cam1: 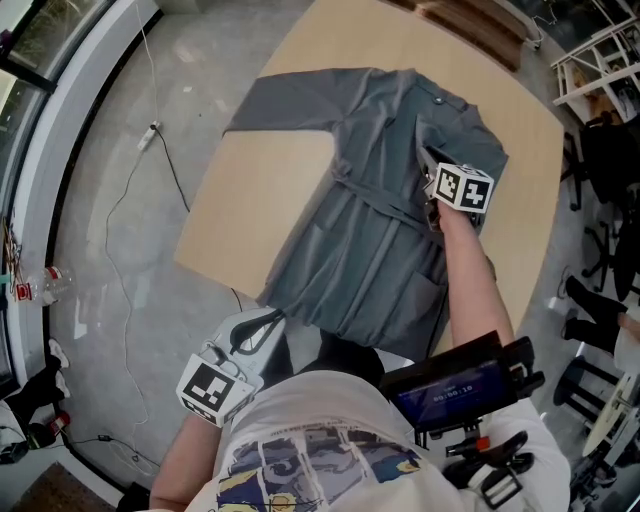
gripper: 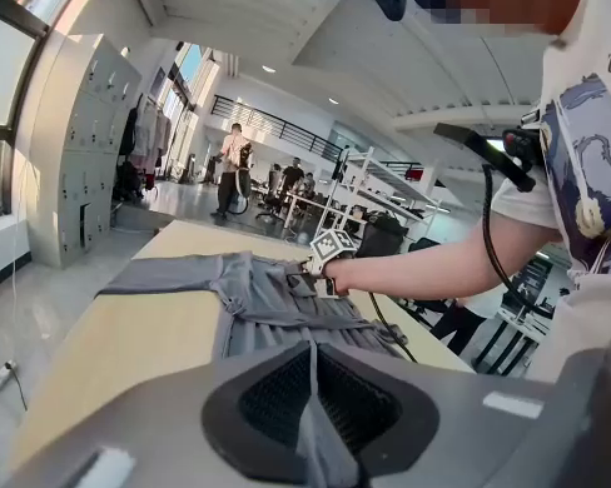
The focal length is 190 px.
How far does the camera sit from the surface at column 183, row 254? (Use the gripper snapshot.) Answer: about 0.57 metres
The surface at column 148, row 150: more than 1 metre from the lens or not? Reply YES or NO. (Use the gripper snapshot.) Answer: YES
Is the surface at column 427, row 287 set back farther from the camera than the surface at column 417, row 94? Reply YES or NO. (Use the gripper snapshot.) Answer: NO
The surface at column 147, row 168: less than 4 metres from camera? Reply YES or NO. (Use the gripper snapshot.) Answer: YES
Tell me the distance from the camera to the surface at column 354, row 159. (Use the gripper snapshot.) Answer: about 2.68 metres
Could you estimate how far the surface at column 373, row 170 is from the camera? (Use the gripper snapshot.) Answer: about 2.77 metres
